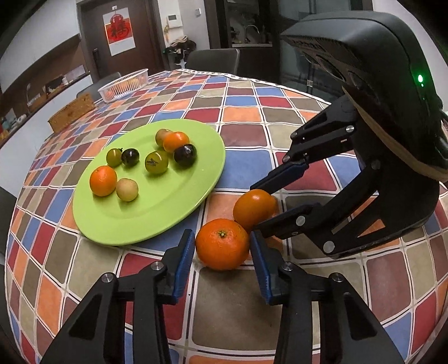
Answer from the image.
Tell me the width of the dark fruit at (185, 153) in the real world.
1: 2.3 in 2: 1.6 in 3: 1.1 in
3
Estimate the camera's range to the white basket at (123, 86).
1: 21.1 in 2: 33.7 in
1
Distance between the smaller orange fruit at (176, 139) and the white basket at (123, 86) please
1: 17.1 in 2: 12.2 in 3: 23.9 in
3
